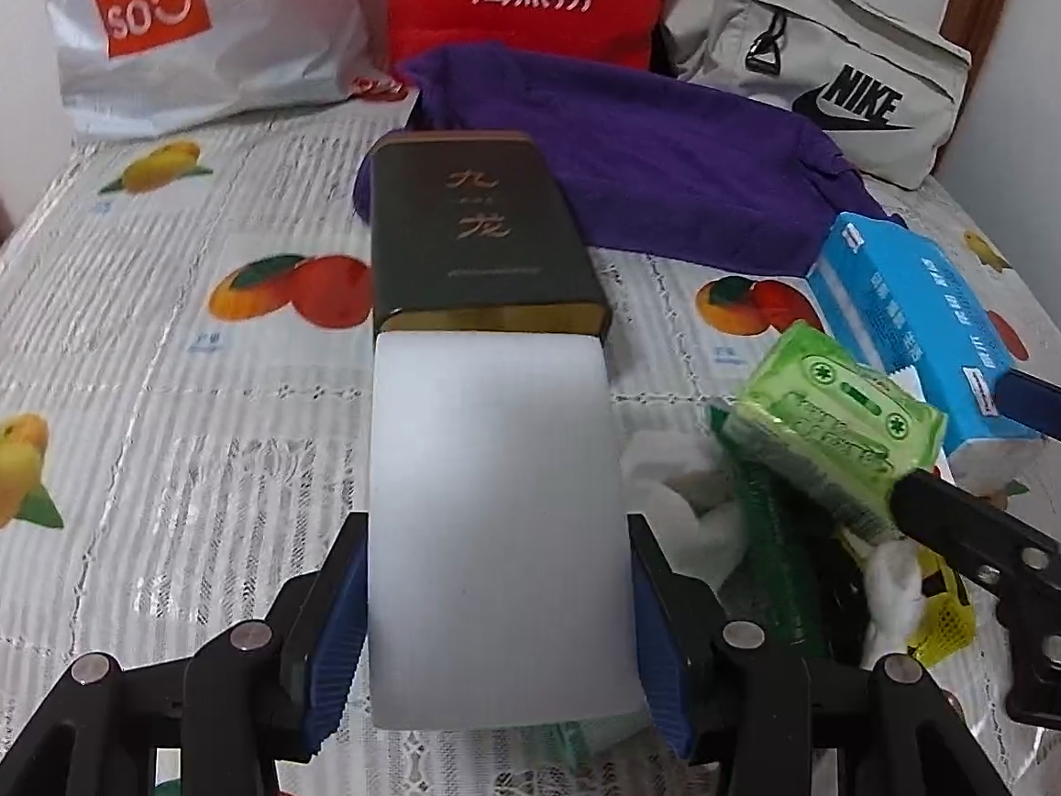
Question: What gripper opening do I need for the white foam block near x=496, y=518?
(A) 2.6 centimetres (B) 0.8 centimetres (C) 4.8 centimetres (D) 1.4 centimetres
Answer: C

